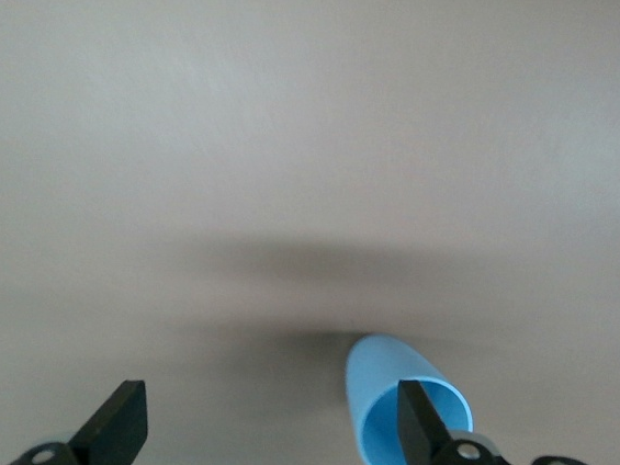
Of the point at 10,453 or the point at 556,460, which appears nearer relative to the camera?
the point at 556,460

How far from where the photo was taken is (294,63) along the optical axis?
33.3 centimetres

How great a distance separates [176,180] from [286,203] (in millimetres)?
91

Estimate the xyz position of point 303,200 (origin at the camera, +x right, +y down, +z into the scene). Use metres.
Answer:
(-0.006, -0.027, 0.352)

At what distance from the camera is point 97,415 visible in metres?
0.123

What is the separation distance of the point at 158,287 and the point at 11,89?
0.621 ft

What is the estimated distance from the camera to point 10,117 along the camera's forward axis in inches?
12.53

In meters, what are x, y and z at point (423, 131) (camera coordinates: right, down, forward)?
(0.094, -0.084, 0.353)

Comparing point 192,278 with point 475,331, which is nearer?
point 192,278

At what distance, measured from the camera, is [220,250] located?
35.3 centimetres

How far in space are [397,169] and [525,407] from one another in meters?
0.261

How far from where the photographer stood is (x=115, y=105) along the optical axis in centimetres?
32.5

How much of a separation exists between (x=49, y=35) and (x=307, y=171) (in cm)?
22.1

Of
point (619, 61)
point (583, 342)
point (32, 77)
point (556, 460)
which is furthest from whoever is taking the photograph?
point (583, 342)

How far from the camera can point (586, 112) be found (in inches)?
14.38

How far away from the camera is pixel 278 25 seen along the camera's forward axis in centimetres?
32.7

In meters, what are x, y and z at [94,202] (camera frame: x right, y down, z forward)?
(-0.173, -0.024, 0.335)

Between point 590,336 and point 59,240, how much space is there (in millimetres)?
479

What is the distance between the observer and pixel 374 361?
0.326 metres

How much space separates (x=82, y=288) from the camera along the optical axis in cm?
34.6

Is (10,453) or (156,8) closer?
(156,8)

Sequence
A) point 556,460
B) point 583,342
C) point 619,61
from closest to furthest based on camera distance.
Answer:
point 556,460 < point 619,61 < point 583,342

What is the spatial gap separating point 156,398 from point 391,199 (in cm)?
26.7
